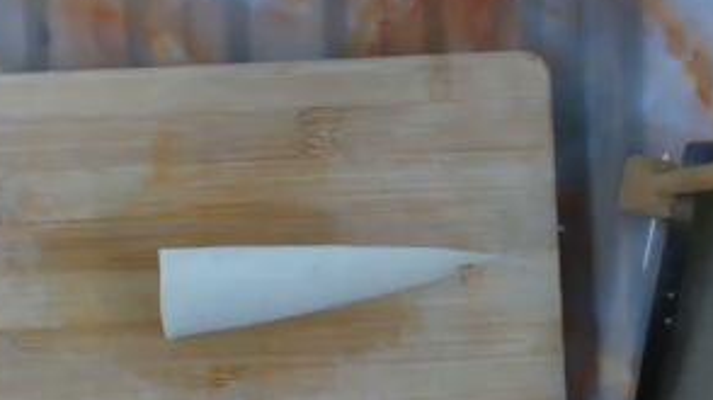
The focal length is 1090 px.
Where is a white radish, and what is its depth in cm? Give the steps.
Pixel: (236, 287)
Opposite edges: (160, 295), (450, 274)
Span in pixels = sqrt((450 - 160)^2 + (295 - 274)^2) = 291 px
True span: about 11.2 cm
Depth = focal length * true span / span in pixels = 1090 * 11.2 / 291 = 42.0 cm
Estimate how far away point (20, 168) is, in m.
0.426
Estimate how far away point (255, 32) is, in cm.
44.4
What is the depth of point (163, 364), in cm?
42.8
